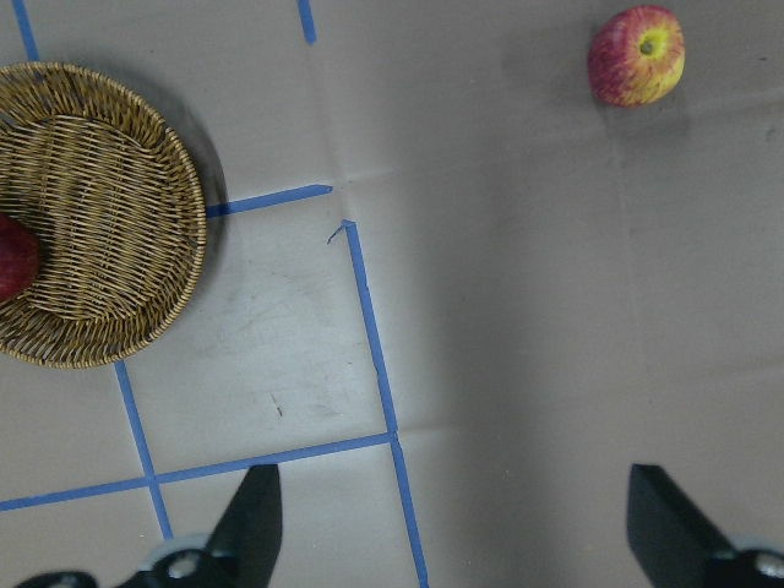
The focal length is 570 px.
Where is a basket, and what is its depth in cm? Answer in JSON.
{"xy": [99, 178], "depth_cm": 49.0}
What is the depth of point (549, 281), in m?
0.506
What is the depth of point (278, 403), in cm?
52.4
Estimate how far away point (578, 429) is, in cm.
52.6
